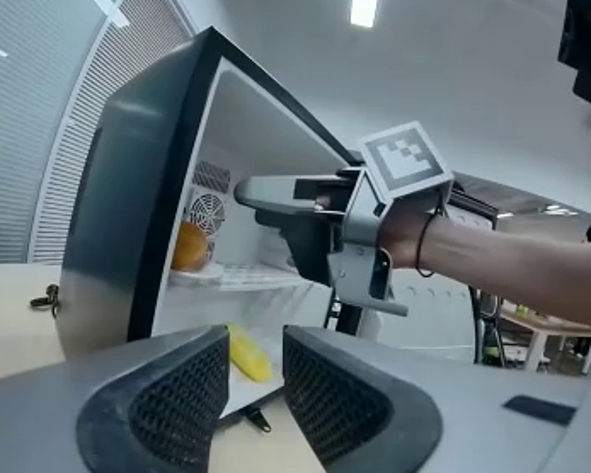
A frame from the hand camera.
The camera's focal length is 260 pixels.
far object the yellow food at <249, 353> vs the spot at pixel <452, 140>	the spot at pixel <452, 140>
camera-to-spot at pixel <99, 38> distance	76.4cm
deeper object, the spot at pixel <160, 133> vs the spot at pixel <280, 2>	the spot at pixel <280, 2>
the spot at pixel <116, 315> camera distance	19.9cm
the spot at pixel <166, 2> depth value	108.4cm
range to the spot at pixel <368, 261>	21.4cm
